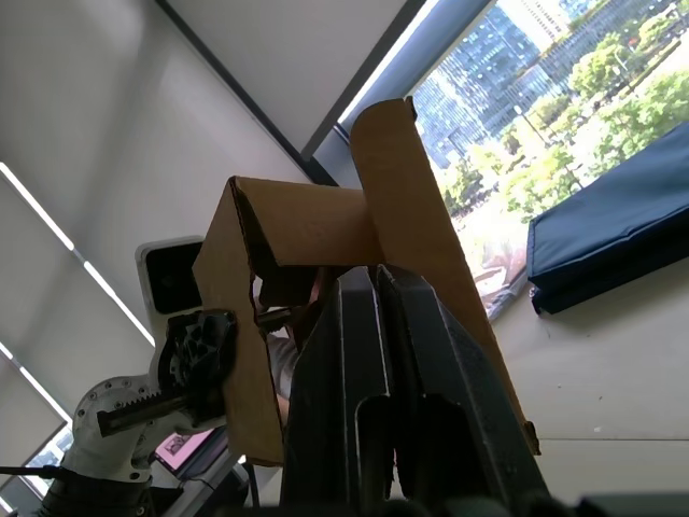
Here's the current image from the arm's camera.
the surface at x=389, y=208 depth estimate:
110 millimeters
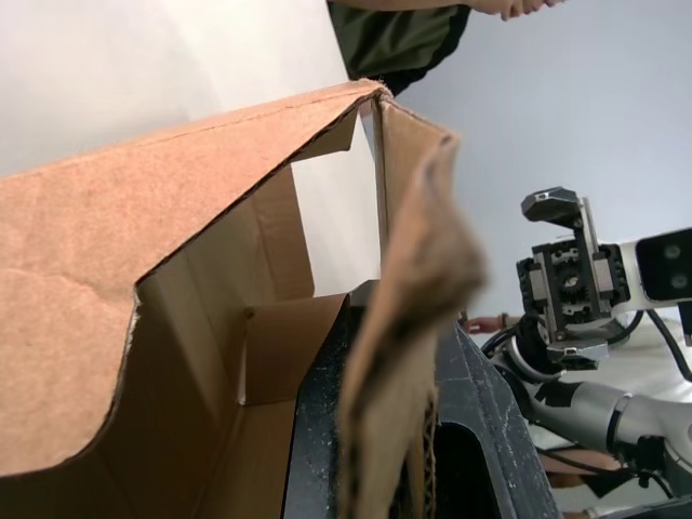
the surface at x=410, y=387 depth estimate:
62 millimeters
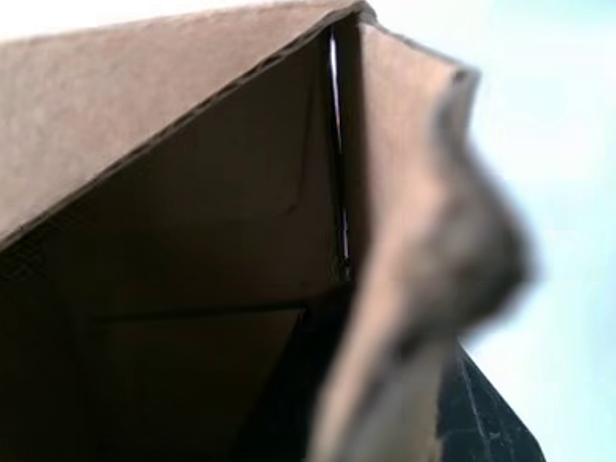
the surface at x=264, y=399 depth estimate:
69 millimeters
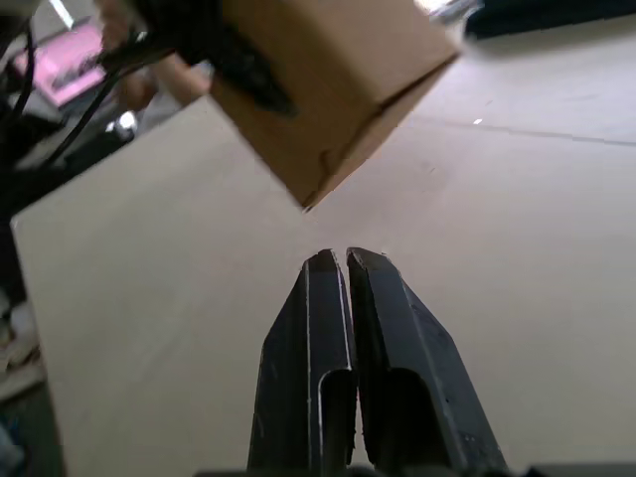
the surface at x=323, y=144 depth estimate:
196 millimeters
